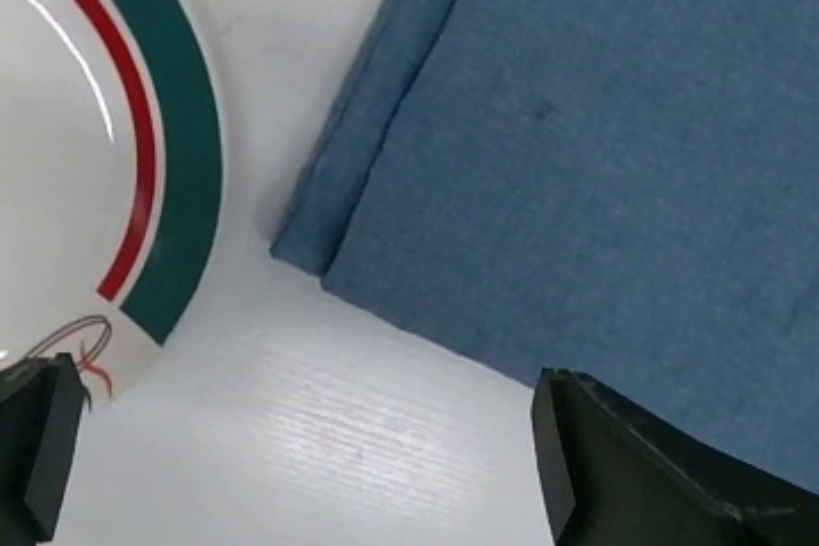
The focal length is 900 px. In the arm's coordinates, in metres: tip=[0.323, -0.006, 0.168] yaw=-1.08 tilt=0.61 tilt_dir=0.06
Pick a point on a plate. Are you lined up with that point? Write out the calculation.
Plate: at (189, 119)
Spot straight below the gripper: (192, 196)
Offset right in the picture ≈ 0.000 m
Offset up in the picture ≈ 0.024 m
Picture right, in the arm's axes = (cos(yaw), sin(yaw)) = (cos(-1.08), sin(-1.08)) = (0.471, -0.882)
Picture up, in the arm's axes = (-sin(yaw), cos(yaw)) = (0.882, 0.471)
Move = offset right * picture right + offset up * picture up = 0.000 * (0.471, -0.882) + 0.024 * (0.882, 0.471) = (0.021, 0.011) m
New position = tip + move = (0.323, -0.006) + (0.021, 0.011) = (0.344, 0.005) m
Length of the move = sqrt(0.021^2 + 0.011^2) = 0.024 m
Lined up (within 0.02 m)? 0.024 >= 0.02, so no
